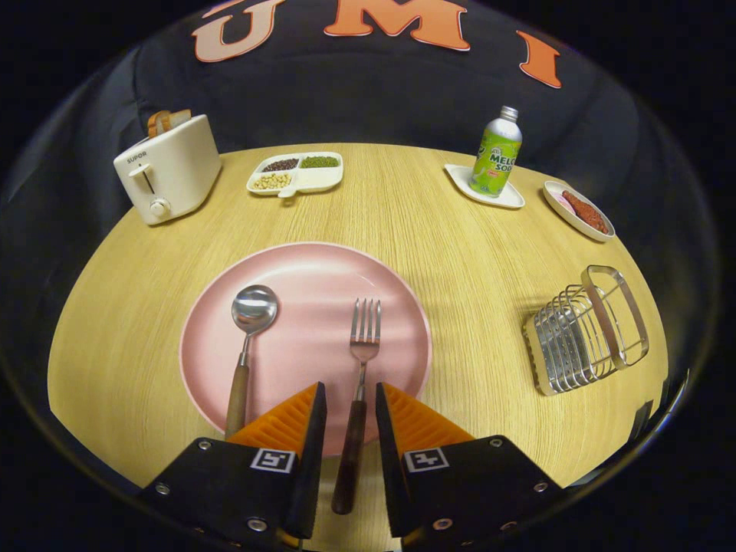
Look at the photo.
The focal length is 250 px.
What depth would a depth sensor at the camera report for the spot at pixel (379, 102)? around 498 millimeters
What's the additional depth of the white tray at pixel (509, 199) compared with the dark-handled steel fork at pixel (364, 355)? around 194 millimeters
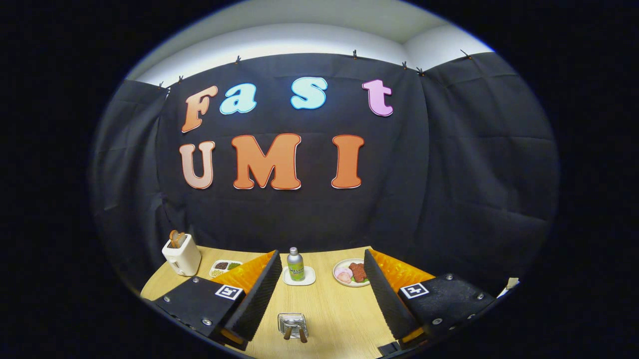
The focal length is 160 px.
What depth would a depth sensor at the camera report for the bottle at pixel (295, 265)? around 526 millimeters
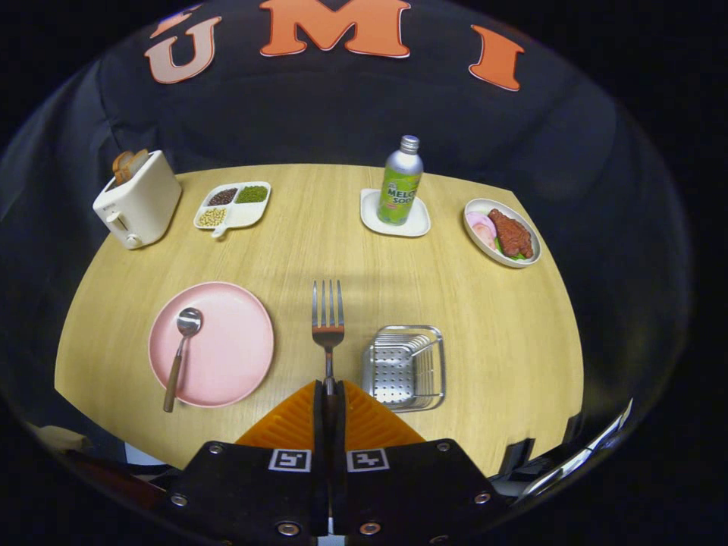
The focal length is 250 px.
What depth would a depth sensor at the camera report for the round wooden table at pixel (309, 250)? around 424 millimeters
